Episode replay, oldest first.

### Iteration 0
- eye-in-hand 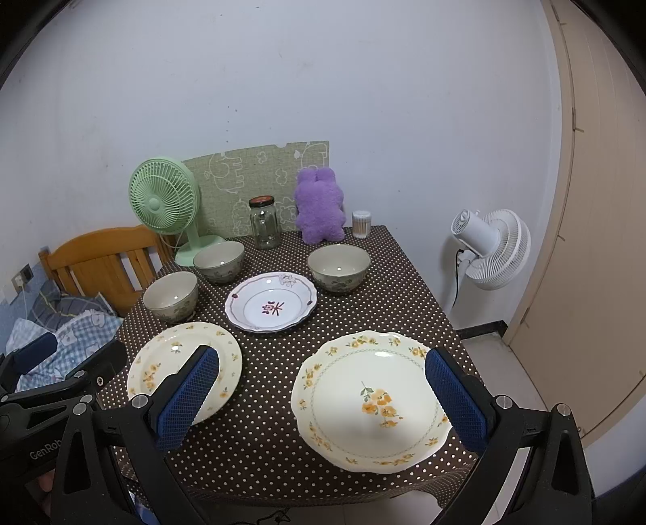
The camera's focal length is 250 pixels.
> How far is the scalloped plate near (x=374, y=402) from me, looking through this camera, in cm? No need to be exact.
29 centimeters.
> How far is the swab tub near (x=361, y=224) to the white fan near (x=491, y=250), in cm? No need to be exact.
42 centimeters.
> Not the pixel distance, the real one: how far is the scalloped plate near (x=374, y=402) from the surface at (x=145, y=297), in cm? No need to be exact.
45 centimeters.

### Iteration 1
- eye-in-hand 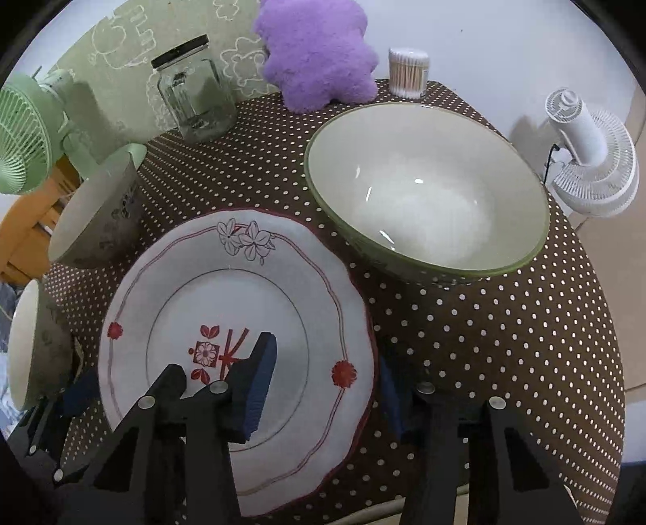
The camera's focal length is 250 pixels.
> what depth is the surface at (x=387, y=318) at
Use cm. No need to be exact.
14 centimeters.
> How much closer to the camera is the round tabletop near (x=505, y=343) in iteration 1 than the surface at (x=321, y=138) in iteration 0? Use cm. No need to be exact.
52 centimeters.

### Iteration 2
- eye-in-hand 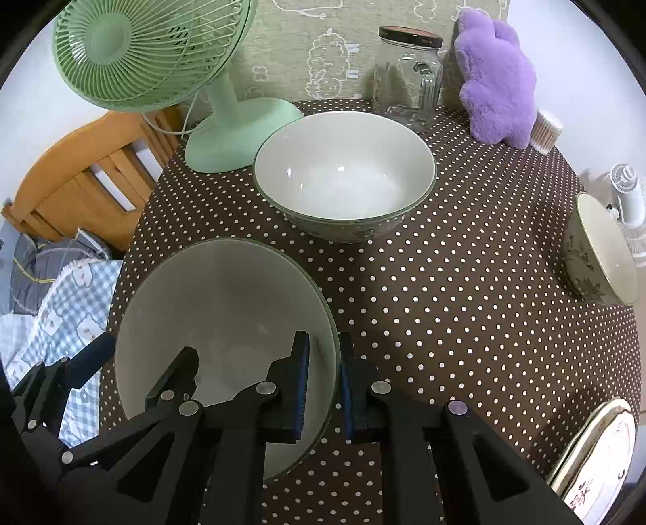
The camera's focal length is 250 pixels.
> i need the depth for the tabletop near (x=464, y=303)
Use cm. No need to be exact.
17 centimeters.
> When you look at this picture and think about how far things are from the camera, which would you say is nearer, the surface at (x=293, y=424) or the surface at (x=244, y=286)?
The surface at (x=293, y=424).
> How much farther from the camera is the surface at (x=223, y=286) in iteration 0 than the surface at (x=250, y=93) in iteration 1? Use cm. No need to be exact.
23 centimeters.
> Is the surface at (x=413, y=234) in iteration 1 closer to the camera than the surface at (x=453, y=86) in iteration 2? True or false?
True.

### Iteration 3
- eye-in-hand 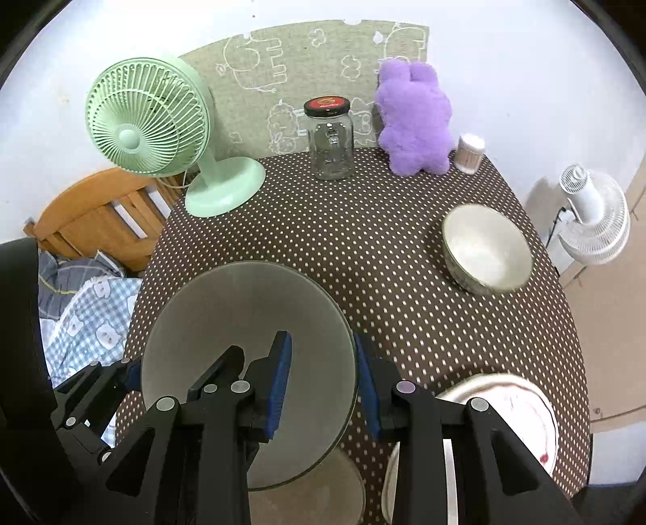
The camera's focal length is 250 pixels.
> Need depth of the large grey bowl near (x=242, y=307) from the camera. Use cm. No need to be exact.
15 centimeters.
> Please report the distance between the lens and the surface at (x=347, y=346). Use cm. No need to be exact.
11 centimeters.
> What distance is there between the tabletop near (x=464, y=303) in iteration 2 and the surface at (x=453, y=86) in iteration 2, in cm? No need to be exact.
36 centimeters.
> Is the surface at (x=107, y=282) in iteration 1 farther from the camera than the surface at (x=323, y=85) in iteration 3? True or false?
False.
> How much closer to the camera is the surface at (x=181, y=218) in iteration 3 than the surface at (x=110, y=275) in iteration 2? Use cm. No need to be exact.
8 centimeters.
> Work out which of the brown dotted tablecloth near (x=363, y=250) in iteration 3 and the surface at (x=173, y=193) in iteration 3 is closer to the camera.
The brown dotted tablecloth near (x=363, y=250) in iteration 3.
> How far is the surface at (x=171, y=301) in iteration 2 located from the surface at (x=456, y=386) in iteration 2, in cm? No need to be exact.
19 centimeters.
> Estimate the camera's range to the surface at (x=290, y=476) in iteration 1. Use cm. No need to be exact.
8 centimeters.
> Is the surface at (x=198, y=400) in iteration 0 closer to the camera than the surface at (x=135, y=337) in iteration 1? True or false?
True.
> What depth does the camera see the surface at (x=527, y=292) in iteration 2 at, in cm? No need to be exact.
17 centimeters.
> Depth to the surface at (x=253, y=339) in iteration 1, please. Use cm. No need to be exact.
13 centimeters.
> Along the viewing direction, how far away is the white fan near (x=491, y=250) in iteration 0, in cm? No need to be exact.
64 centimeters.
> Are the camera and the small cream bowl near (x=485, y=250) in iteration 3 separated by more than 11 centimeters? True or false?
True.
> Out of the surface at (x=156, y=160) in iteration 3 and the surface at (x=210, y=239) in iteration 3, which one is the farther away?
The surface at (x=210, y=239) in iteration 3.
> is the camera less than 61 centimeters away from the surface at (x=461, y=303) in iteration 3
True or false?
True.
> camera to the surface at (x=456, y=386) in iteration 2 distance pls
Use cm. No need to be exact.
14 centimeters.
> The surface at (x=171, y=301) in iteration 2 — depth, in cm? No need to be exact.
13 centimeters.
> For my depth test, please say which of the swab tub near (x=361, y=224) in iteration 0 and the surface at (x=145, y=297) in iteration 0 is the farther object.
The swab tub near (x=361, y=224) in iteration 0.
